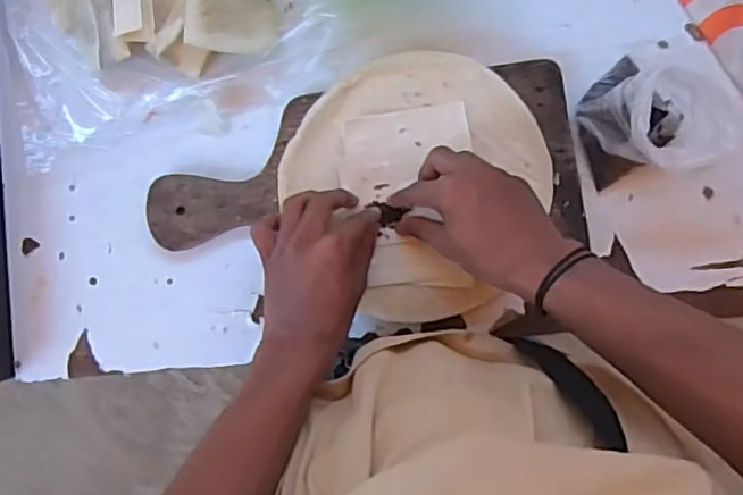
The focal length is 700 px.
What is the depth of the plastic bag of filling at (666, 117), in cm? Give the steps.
Opposite edges: (581, 132), (731, 98)
Actual size ≈ 11.7 cm
Size in the image = √((731 − 581)² + (132 − 98)²) = 154 px
Depth = focal length × actual size ÷ size in the image = 700 × 11.7 ÷ 154 = 53.2 cm
